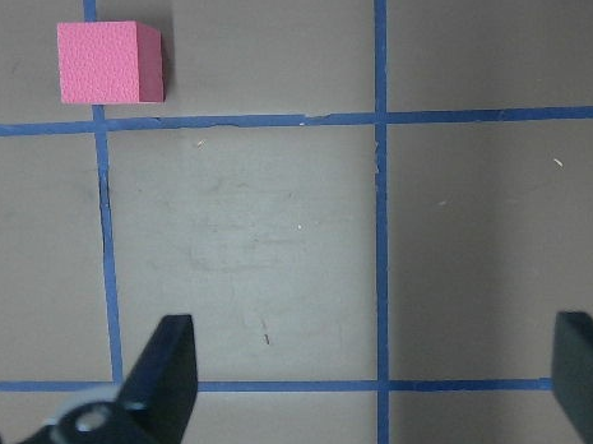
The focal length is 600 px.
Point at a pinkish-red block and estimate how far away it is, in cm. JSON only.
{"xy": [109, 59], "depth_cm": 44.2}
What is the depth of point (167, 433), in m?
0.12
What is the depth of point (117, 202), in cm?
51.8
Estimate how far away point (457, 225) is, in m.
0.51
